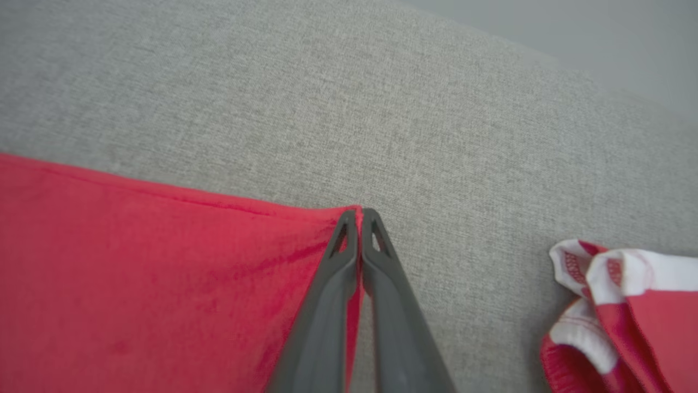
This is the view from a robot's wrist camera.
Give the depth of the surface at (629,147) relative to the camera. ~174 millimeters
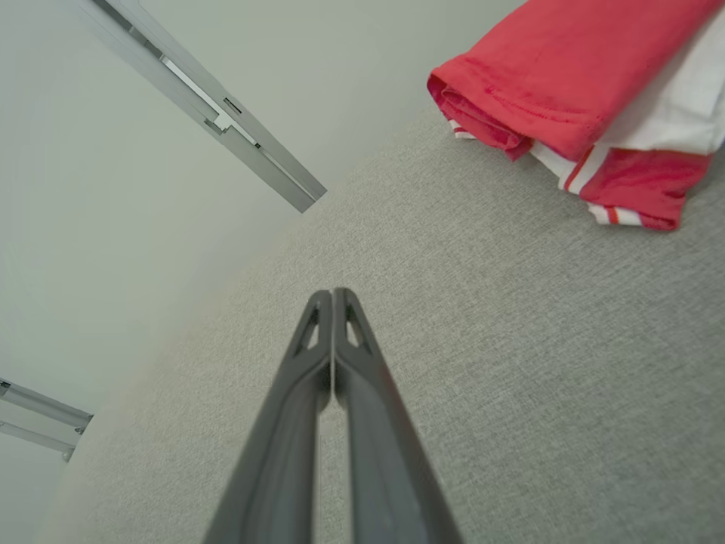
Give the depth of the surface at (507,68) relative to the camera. ~216 millimeters
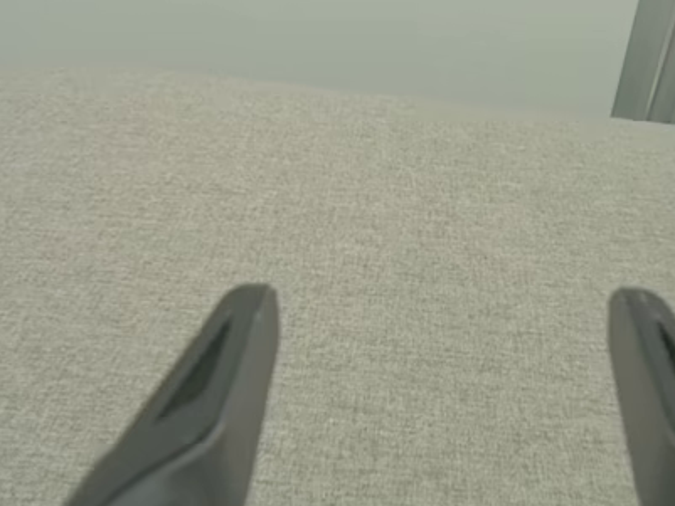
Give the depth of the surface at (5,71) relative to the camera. ~472 millimeters
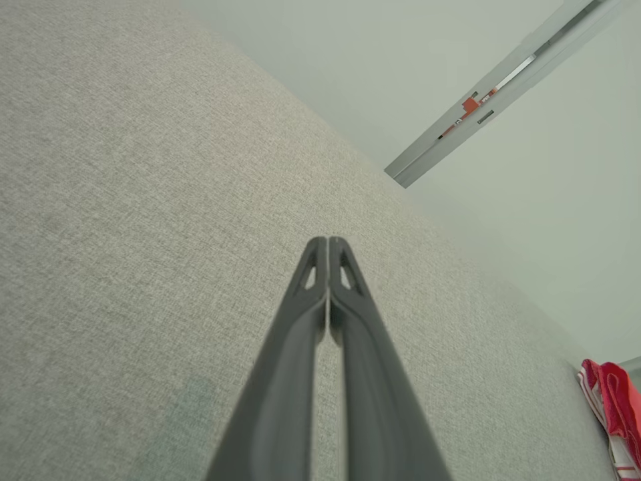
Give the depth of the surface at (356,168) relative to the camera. ~388 millimeters
